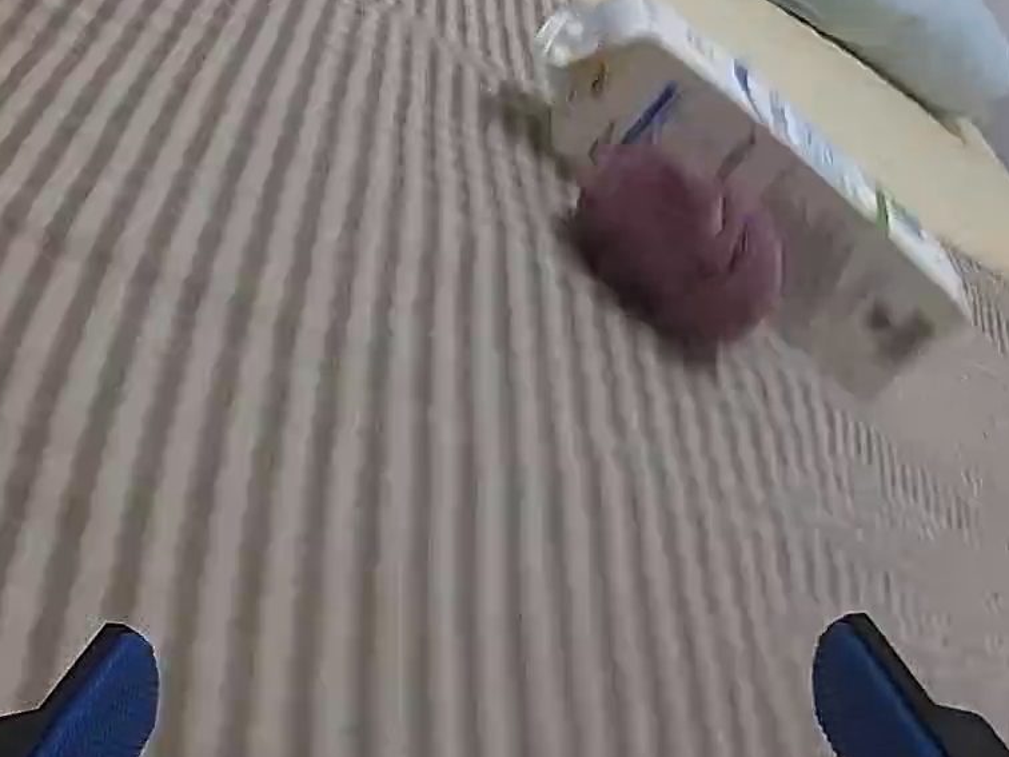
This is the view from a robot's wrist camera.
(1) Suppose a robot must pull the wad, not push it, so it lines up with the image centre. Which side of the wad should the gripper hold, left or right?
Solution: left
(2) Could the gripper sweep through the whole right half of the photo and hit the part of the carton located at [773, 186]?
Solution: yes
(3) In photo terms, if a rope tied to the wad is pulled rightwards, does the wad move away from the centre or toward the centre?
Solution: away from the centre
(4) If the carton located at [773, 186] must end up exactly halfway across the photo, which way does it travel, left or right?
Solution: left
